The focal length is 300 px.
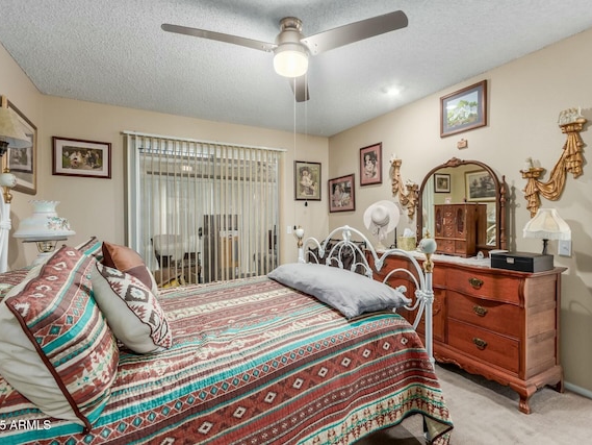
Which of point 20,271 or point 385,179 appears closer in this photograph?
point 20,271

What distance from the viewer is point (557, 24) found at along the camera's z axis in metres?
1.94

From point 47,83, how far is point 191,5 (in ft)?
6.78

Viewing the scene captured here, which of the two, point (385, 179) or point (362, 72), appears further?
point (385, 179)

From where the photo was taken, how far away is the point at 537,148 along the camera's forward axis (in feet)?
7.49

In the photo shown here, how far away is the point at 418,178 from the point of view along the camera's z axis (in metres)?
3.29

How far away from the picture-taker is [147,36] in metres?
2.17

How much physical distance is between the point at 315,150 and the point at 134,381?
13.5 feet

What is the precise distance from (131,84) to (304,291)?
261 cm

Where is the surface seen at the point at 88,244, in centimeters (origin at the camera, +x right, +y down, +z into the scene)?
(-124, 13, 185)

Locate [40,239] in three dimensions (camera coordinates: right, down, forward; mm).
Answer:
(-1816, 119, 2220)

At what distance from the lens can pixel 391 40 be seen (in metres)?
2.14

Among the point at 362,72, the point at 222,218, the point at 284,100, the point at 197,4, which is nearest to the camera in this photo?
the point at 197,4

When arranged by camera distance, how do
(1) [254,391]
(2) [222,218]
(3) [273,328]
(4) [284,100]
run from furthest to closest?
1. (2) [222,218]
2. (4) [284,100]
3. (3) [273,328]
4. (1) [254,391]

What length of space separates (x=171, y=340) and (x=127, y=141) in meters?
3.06

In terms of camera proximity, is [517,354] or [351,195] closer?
[517,354]

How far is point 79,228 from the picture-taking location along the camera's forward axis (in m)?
3.44

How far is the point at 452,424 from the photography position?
146 cm

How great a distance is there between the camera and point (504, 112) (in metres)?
2.50

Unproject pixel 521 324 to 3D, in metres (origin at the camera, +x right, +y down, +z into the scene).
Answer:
(1.53, 0.69, 1.95)

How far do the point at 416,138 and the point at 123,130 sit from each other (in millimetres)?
3369

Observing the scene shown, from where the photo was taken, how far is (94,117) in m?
3.45

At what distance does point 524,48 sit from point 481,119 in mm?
589
